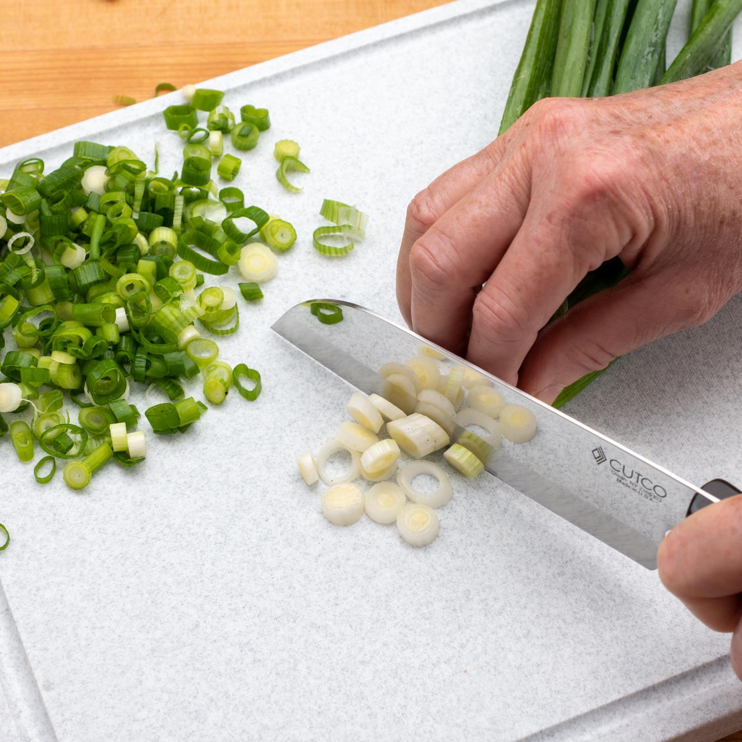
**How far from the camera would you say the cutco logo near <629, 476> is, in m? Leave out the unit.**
0.450

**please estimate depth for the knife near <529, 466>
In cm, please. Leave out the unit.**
49.0

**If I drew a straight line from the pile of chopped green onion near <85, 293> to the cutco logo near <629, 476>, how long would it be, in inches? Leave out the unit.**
9.2

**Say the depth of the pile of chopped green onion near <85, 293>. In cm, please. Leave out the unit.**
54.1

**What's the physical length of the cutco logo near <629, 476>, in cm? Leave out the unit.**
2.9

